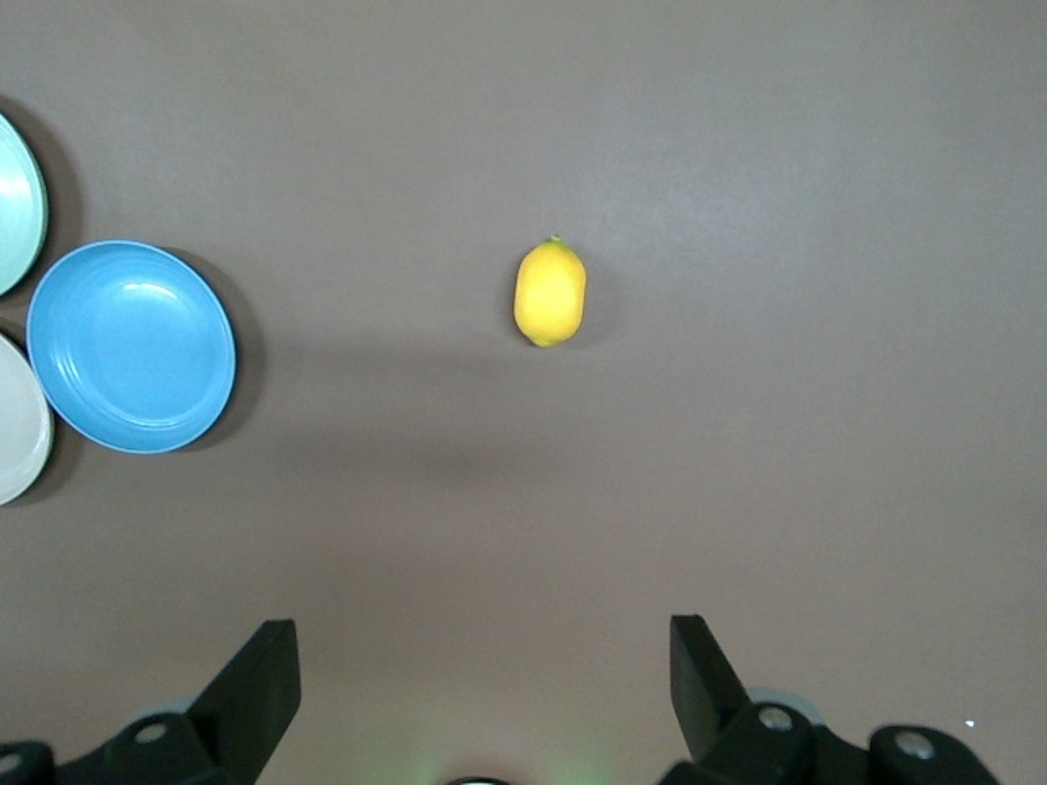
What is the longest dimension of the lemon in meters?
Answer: 0.092 meters
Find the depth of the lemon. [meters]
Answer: 0.507 meters
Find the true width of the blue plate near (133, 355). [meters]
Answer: 0.190 meters
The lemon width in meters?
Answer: 0.056 meters
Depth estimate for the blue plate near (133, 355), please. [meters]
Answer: 0.597 meters
